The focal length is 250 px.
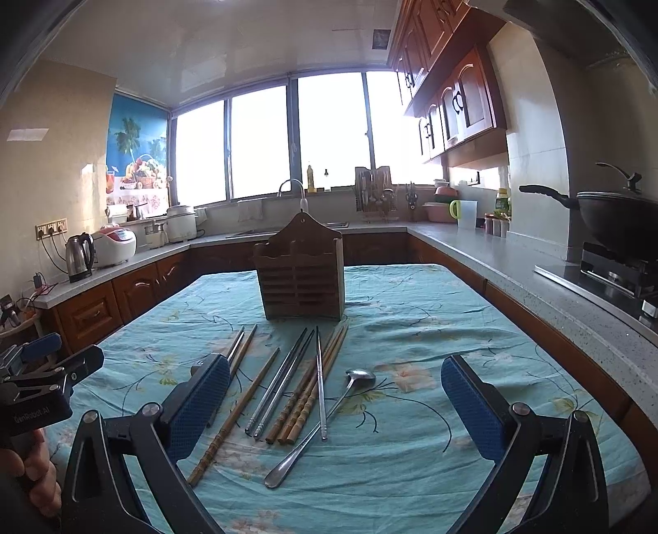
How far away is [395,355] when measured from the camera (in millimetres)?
313

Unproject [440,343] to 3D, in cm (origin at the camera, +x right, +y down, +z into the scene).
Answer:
(14.8, 8.6, 32.4)

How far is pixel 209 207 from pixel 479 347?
2.265 m

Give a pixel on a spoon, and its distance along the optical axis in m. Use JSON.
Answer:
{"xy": [360, 376], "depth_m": 0.272}

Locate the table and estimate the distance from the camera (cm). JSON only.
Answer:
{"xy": [411, 329], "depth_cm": 37.3}

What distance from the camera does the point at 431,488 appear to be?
0.129 metres

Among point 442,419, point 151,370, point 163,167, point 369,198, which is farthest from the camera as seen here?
point 163,167

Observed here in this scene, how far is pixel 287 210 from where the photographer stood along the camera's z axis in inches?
75.84

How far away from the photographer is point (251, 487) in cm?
13.9

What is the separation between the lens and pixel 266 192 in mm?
2098

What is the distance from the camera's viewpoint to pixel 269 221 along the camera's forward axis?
195.9 centimetres

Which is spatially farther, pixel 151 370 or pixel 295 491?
pixel 151 370

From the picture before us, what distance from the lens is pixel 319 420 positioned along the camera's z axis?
0.217 metres

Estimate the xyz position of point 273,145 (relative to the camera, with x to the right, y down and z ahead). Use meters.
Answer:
(-0.545, -1.219, 1.978)

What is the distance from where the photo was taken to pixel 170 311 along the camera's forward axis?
49.8 centimetres

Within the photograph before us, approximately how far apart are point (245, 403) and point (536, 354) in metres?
0.376

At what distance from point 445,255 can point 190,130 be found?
103.28 inches

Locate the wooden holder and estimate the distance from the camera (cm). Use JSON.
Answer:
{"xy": [300, 277], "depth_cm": 42.0}

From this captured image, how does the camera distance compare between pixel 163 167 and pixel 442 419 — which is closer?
pixel 442 419

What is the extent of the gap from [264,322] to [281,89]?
2344 mm
